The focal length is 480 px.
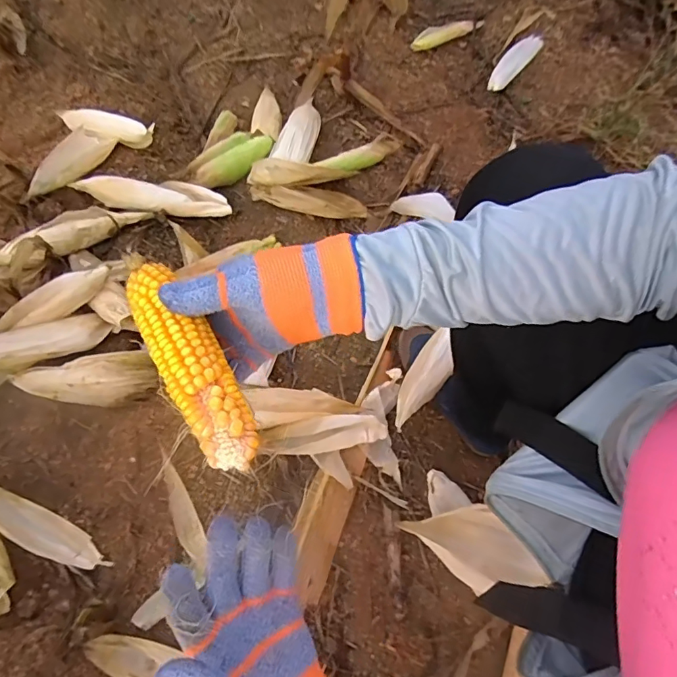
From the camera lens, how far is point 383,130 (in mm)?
978

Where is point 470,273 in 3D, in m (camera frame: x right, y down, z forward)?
(0.082, -0.040, 0.300)

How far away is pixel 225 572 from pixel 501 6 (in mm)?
1319

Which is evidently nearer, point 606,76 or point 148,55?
point 606,76

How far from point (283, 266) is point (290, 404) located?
1.396 feet

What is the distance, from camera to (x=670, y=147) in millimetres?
886

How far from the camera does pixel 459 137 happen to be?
0.946 m

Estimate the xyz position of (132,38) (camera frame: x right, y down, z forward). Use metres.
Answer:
(-0.482, -0.701, 1.108)

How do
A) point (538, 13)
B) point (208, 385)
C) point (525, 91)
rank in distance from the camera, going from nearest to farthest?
point (208, 385)
point (525, 91)
point (538, 13)

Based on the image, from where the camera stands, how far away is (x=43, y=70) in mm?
1070

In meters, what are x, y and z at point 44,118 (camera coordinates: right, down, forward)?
(-0.629, -0.469, 1.007)

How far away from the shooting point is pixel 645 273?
0.984 feet

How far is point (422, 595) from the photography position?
0.651m

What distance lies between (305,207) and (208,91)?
0.429 m

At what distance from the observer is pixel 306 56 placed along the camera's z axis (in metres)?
1.069

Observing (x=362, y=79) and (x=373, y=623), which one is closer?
(x=373, y=623)

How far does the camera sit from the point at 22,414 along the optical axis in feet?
2.342

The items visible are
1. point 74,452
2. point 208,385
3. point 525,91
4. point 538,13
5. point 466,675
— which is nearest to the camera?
point 208,385

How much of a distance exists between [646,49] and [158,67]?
3.473 ft

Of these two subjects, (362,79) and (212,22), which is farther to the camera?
(212,22)

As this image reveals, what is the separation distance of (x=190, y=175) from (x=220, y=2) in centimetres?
59.7

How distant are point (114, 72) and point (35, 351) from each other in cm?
70.7

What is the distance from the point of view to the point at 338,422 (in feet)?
2.293
